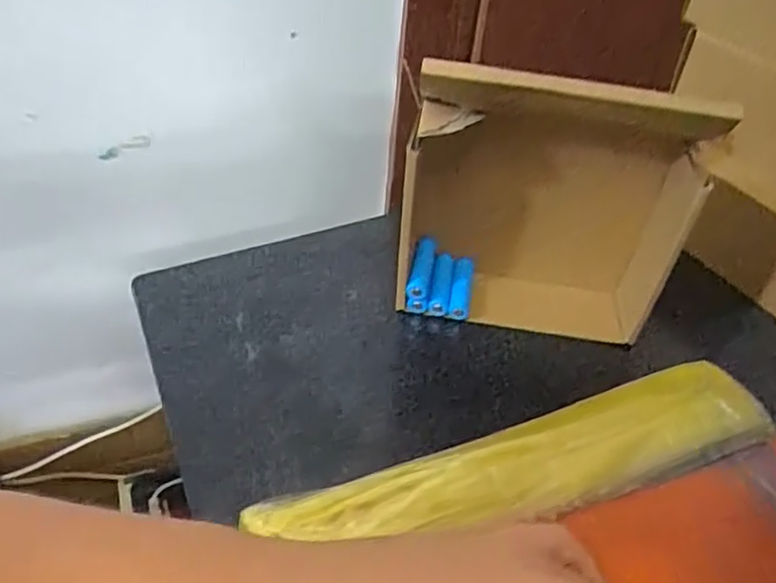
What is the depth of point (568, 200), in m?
0.39
